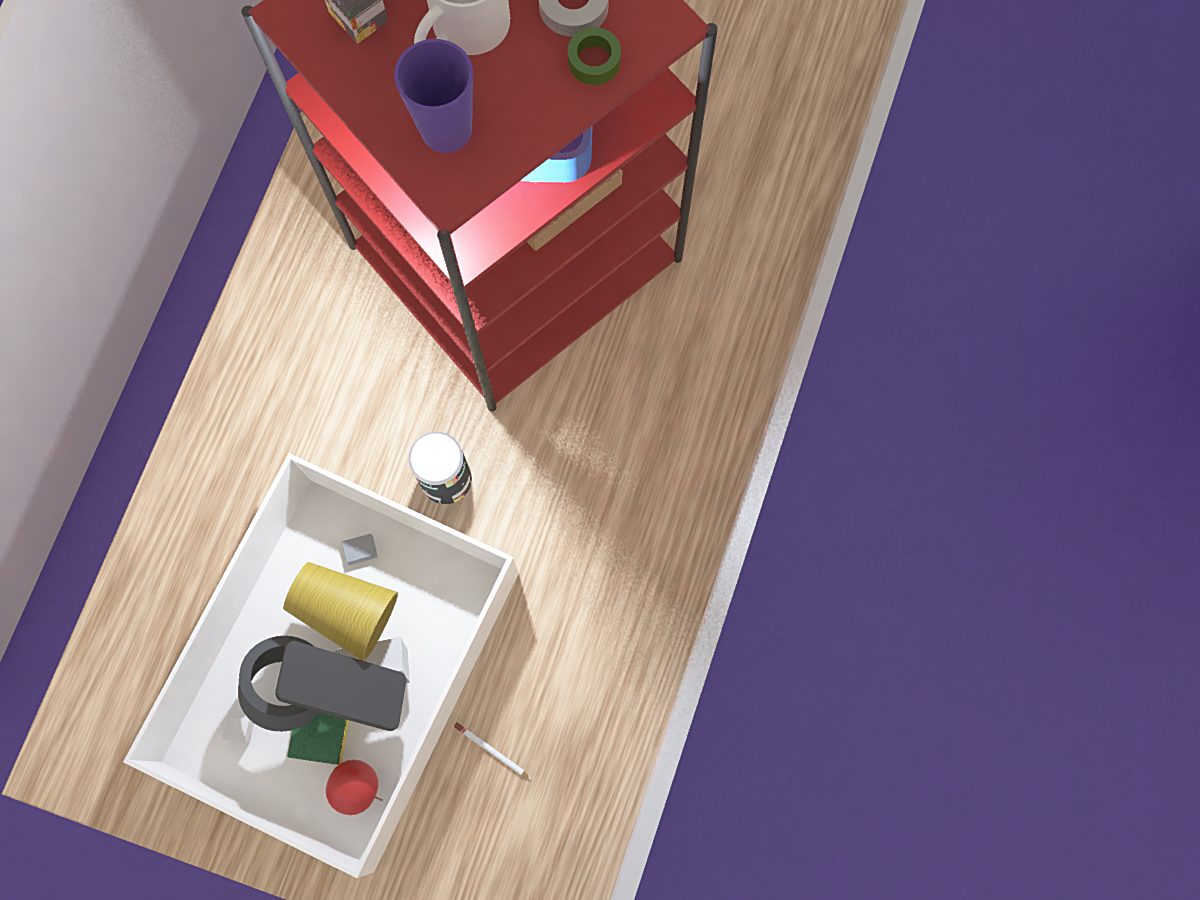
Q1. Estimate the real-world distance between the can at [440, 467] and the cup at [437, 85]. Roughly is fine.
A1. approximately 2 feet

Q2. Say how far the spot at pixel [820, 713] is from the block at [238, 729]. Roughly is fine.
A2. approximately 3 feet

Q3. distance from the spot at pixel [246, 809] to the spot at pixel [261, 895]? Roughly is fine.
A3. approximately 2 feet

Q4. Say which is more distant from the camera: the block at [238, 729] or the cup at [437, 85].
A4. the block

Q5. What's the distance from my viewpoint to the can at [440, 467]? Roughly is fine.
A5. approximately 5 feet

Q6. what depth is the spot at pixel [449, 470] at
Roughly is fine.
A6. approximately 5 feet

